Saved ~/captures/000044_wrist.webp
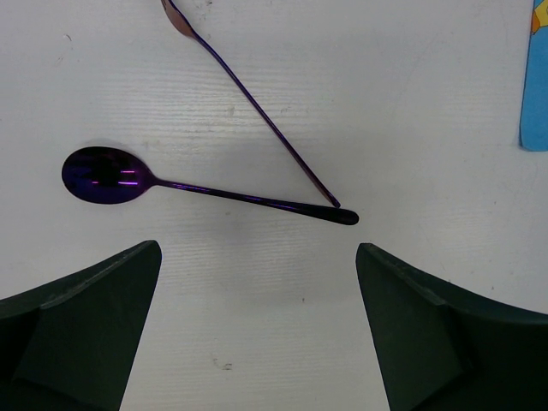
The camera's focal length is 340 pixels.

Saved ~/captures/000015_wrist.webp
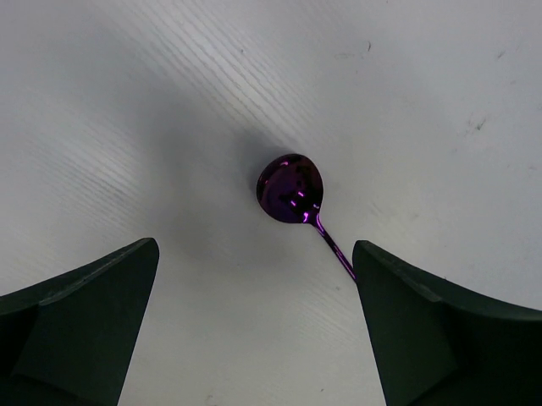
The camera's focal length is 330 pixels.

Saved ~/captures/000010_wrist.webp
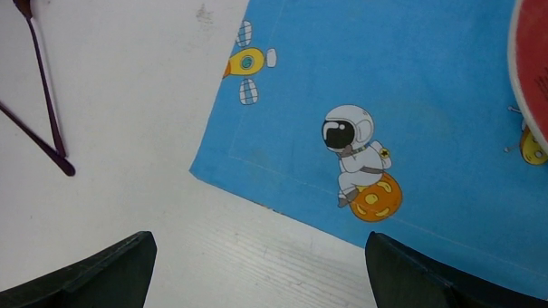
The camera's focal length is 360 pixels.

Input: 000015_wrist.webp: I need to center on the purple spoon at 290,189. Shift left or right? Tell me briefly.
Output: Confirmed: right.
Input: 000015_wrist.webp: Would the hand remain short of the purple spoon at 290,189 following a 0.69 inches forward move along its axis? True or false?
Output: True
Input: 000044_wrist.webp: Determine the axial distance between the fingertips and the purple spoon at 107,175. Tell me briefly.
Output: It's 2.8 inches.
